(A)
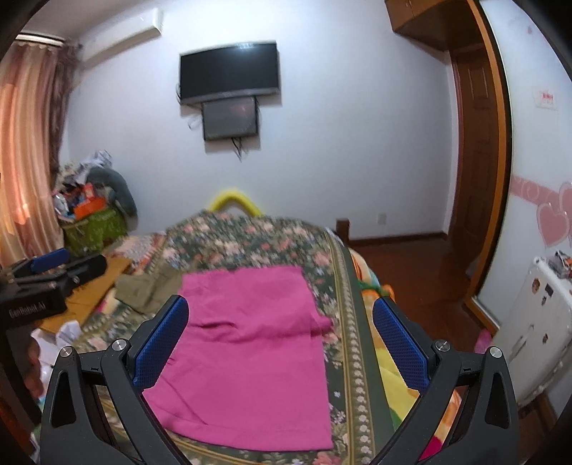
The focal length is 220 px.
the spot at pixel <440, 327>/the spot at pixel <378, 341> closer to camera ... the spot at pixel <378, 341>
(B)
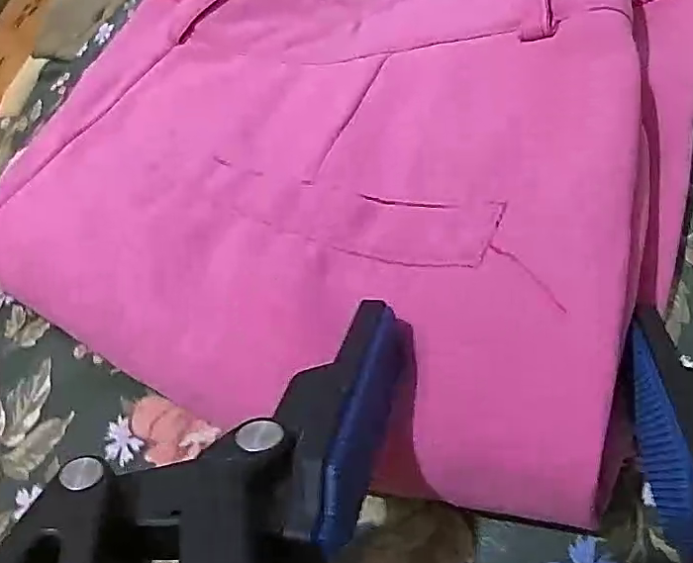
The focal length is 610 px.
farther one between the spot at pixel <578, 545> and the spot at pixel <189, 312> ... the spot at pixel <189, 312>
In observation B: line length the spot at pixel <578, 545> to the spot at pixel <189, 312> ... 0.1 m
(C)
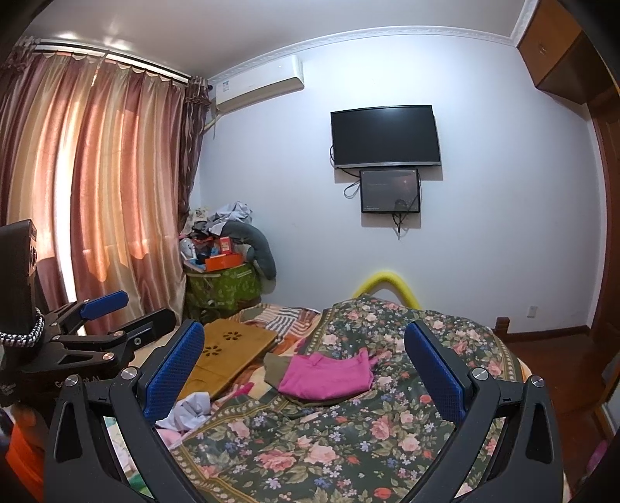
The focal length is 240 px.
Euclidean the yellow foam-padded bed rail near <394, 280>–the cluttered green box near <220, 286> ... 1.2 m
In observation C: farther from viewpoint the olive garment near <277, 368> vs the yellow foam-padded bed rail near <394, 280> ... the yellow foam-padded bed rail
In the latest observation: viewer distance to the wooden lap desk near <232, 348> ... 0.8 m
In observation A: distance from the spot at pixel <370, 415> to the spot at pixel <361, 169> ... 1.7 m
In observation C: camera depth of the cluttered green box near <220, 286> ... 1.6 m
